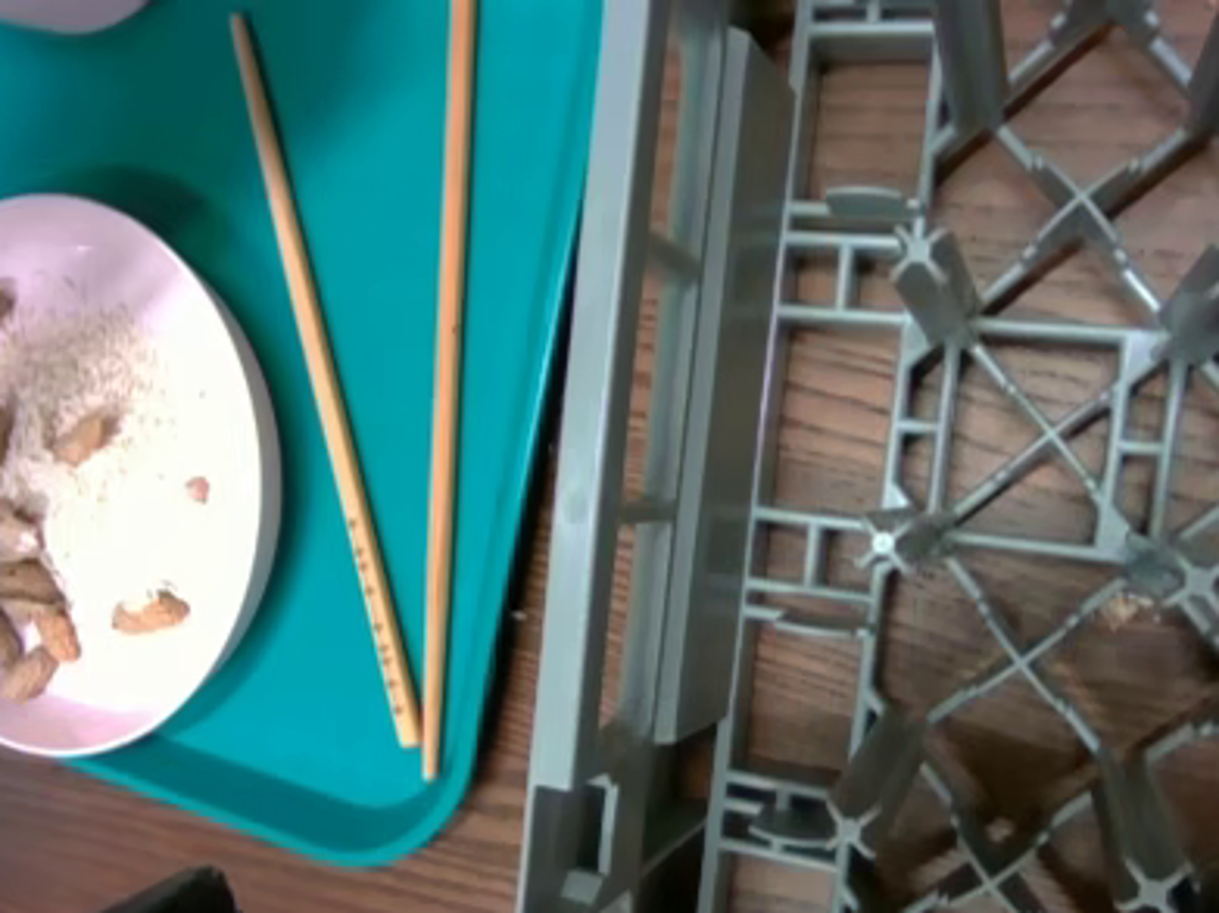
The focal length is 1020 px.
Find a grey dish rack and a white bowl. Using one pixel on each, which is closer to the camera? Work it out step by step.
Grey dish rack: at (687, 559), depth ~ 22.7 cm
White bowl: at (51, 244), depth ~ 34.4 cm
Comparison: 22.7 < 34.4
Closer: grey dish rack
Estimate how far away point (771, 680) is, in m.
0.281
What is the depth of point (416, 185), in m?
0.308
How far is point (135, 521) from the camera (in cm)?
33.6
